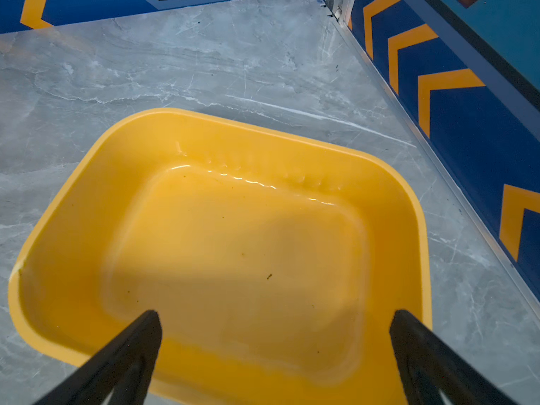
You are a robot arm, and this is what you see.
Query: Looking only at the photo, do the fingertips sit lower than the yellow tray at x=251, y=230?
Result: yes
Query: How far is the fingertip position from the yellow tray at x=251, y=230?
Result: 0.125 meters
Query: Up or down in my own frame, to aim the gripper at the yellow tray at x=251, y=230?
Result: down
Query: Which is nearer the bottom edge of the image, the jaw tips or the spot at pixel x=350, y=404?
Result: the spot at pixel x=350, y=404
